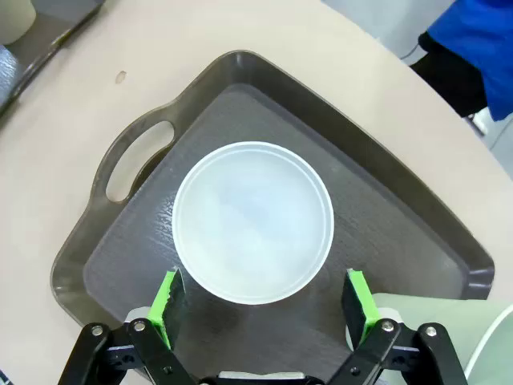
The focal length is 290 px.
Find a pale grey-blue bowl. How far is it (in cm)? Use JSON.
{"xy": [252, 220], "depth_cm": 24.3}
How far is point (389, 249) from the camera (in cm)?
26.3
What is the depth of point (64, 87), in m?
0.25
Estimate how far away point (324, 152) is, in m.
0.27
